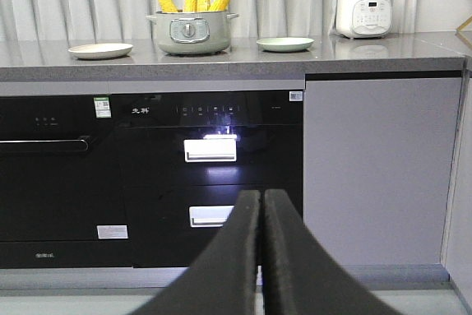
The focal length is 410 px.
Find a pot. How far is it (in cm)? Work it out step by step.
Pixel: (201, 32)
Edge pixels: (155, 33), (230, 32)
Span in pixels = sqrt((230 - 155)**2 + (33 - 32)**2) = 75 px
Actual span ~ 24.0 cm
Distance = focal length * actual span / span in pixels = 410 * 24.0 / 75 = 131.2 cm
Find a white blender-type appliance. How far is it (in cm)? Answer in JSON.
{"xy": [364, 7], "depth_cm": 153.9}
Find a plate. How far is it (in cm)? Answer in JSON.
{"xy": [99, 50], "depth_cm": 135.5}
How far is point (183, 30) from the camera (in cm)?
124.6
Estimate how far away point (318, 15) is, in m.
1.750
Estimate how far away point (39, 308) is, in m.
1.399
